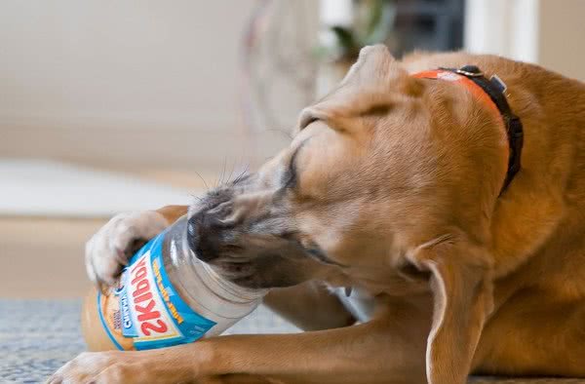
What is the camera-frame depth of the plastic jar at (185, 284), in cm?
178.3
